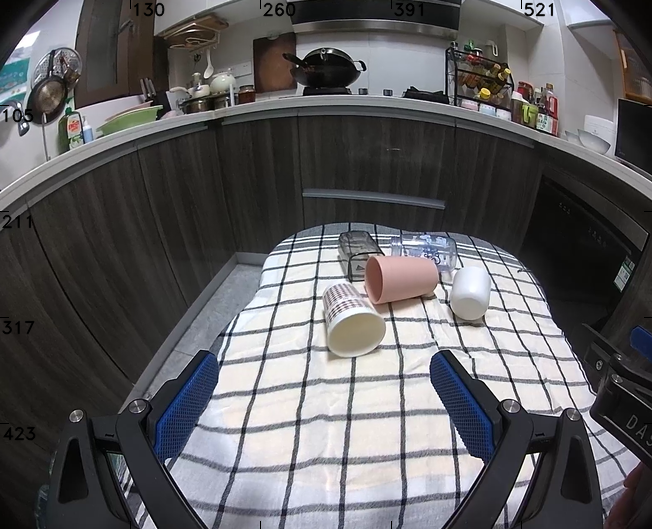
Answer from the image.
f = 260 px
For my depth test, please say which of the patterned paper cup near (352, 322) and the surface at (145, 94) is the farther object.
the surface at (145, 94)

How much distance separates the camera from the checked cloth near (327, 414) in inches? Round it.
approx. 10 inches

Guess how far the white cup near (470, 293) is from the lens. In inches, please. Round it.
approx. 13 inches

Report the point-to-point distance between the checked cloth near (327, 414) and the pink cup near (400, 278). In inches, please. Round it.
approx. 8 inches

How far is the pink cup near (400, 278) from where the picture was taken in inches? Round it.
approx. 14 inches

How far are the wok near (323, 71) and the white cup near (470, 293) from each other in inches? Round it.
approx. 41 inches

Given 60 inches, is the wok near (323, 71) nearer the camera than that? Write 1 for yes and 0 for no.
1

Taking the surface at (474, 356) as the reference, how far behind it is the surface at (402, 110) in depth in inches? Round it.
approx. 19 inches

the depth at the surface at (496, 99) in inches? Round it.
approx. 34 inches

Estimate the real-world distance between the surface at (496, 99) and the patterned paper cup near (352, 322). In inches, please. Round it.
approx. 52 inches

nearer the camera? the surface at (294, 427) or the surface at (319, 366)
the surface at (294, 427)

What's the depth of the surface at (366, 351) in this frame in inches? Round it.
approx. 12 inches

